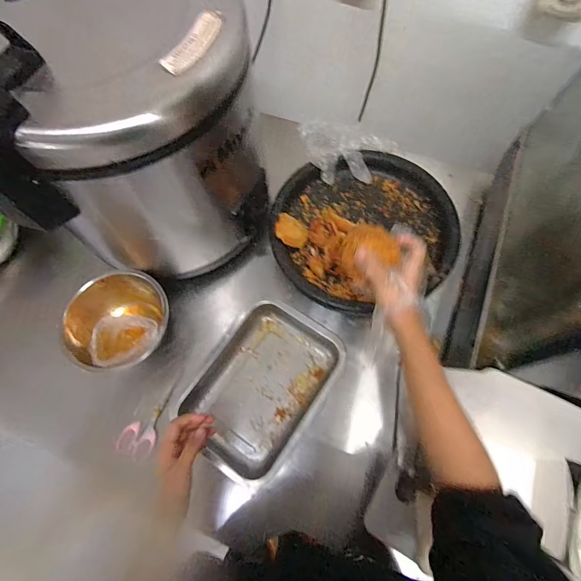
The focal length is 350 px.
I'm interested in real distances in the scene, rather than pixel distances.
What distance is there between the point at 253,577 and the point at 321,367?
0.300 metres

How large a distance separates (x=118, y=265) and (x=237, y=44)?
0.408m

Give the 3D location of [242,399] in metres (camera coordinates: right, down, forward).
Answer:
(-0.081, 0.183, 0.578)

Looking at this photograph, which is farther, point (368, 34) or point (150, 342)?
point (368, 34)

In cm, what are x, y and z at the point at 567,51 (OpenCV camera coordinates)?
(47.1, -40.7, 58.7)

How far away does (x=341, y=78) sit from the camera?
2.809 ft

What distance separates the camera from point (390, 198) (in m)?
0.670

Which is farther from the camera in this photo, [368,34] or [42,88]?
[368,34]

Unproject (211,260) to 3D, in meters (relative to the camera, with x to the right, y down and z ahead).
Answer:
(-0.144, -0.055, 0.629)

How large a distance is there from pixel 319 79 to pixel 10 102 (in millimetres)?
723

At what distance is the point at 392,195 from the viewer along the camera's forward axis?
2.195ft

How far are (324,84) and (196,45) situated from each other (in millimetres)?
596

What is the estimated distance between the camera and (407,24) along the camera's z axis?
2.225ft

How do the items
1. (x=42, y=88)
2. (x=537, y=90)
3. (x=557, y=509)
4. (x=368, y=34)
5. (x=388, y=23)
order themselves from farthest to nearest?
(x=368, y=34), (x=388, y=23), (x=537, y=90), (x=557, y=509), (x=42, y=88)

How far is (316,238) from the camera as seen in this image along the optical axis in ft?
2.079

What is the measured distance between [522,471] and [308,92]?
3.018ft

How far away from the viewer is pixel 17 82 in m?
0.349

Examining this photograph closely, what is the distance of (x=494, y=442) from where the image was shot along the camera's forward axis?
54.5 cm

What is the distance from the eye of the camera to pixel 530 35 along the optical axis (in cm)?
60.2

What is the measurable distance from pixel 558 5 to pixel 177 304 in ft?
2.703

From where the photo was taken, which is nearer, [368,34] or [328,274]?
[328,274]

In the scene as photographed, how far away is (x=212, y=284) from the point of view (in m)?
0.666

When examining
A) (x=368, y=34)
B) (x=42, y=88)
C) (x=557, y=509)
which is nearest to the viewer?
(x=42, y=88)
